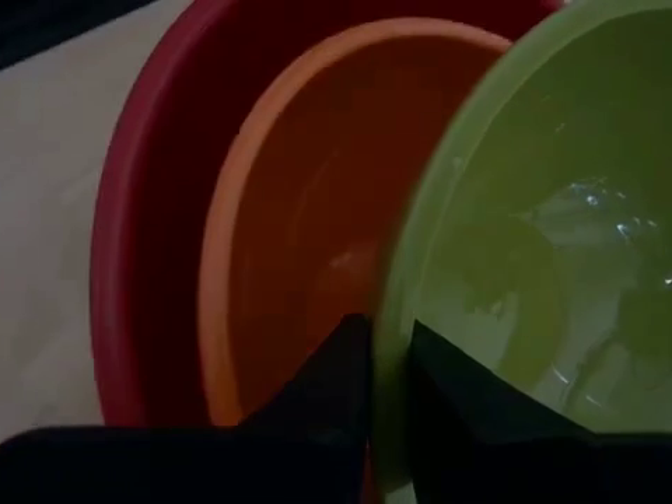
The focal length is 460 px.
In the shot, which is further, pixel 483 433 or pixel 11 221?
pixel 11 221

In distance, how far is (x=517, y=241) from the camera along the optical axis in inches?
5.55

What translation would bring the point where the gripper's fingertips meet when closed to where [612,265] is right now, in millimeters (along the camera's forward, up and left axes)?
(42, 15, -83)

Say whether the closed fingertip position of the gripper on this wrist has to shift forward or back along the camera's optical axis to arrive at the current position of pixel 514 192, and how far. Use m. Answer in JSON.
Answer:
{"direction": "forward", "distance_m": 0.026}

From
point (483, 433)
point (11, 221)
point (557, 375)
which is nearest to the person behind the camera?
point (483, 433)

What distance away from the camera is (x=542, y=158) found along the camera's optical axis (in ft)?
0.441

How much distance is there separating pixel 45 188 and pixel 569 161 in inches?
7.72

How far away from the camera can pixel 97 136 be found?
19.8cm

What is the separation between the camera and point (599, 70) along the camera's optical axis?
12.5 cm

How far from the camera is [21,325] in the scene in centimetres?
16.8

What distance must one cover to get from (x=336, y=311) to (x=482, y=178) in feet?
0.239

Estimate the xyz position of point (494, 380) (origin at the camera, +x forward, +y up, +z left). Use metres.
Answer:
(0.071, -0.020, -0.025)

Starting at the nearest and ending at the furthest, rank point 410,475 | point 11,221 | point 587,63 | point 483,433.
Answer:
point 483,433 → point 410,475 → point 587,63 → point 11,221

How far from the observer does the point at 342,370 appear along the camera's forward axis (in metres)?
0.075

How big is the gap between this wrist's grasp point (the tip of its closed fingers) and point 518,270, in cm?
6.0

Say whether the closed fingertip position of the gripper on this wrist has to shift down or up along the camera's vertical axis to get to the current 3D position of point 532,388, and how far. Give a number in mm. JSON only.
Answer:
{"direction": "down", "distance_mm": 24}

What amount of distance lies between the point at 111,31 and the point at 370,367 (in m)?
0.215

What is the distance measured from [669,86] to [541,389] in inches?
3.88

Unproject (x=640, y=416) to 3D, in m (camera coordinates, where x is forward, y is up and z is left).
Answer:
(0.147, -0.053, -0.099)

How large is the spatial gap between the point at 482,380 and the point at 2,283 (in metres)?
0.178

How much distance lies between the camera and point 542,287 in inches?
5.76

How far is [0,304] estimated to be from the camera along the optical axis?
0.547 feet

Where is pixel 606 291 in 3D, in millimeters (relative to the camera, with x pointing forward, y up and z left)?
(150, -13, -90)

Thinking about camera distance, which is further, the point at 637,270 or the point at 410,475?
the point at 637,270

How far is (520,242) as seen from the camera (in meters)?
0.142

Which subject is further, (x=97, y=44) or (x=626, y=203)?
(x=97, y=44)

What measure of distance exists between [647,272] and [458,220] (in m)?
0.079
